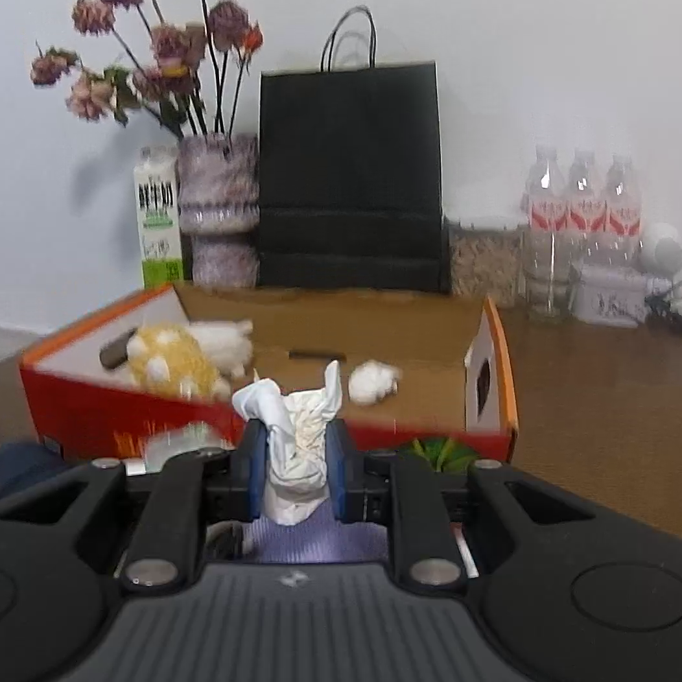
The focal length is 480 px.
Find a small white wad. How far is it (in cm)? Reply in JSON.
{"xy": [373, 382], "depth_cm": 39.5}
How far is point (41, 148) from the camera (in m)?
0.93
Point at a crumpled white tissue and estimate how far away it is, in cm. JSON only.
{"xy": [295, 445], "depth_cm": 13.5}
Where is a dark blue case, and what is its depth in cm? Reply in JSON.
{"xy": [17, 474], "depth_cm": 25.1}
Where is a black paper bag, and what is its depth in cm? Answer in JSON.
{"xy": [351, 179], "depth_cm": 63.9}
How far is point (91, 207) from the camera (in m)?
0.93
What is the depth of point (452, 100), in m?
0.66
